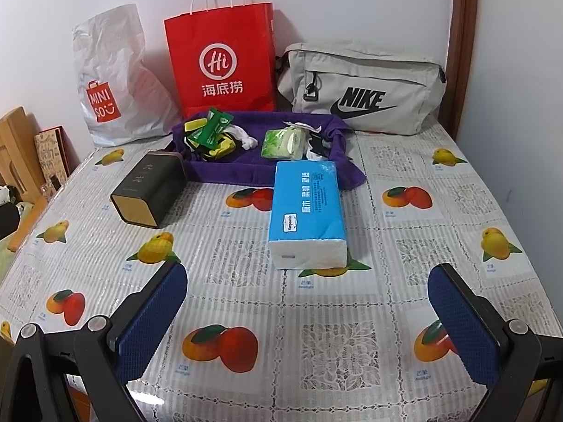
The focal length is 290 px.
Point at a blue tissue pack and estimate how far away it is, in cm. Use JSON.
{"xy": [306, 231], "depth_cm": 31.5}
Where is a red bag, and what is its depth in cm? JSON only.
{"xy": [221, 49], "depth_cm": 54.8}
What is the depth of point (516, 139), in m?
0.510
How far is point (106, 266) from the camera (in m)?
0.324
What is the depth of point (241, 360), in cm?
24.5
